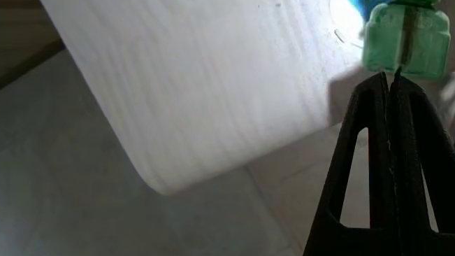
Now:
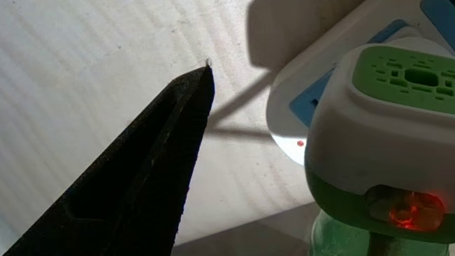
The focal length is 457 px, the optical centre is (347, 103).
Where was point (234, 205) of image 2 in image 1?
[293, 108]
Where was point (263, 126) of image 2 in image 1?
[320, 36]
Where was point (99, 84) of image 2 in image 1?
[211, 11]
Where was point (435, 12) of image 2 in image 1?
out of view
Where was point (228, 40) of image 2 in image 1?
out of view
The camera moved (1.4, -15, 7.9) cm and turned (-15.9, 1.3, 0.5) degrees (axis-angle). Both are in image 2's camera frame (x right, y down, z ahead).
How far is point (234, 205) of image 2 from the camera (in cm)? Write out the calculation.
Match in image 1: (293, 108)
Lens distortion: small
With the camera's turn undone = (293, 108) rotated by (15.9, -1.3, -0.5) degrees = (280, -21)
Disparity in y = -21 − 205 = -226 px
Pixels from centre = -21 − 103 = -124 px
Depth = (focal length × move down − pixels from centre × move ahead) / disparity = (457 × (-15) − (-124) × 7.9) / (-226) = (-6855 − (-979.6)) / (-226) = -5875.4 / (-226) = 26.0 cm
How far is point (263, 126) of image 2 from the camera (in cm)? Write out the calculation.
Match in image 1: (320, 36)
Lens distortion: small
With the camera's turn undone = (320, 36) rotated by (15.9, -1.3, -0.5) degrees = (306, -103)
Disparity in y = -103 − 126 = -229 px
Pixels from centre = -103 − 103 = -206 px
Depth = (focal length × move down − pixels from centre × move ahead) / disparity = (457 × (-15) − (-206) × 7.9) / (-229) = (-6855 − (-1627.4)) / (-229) = -5227.6 / (-229) = 22.8 cm
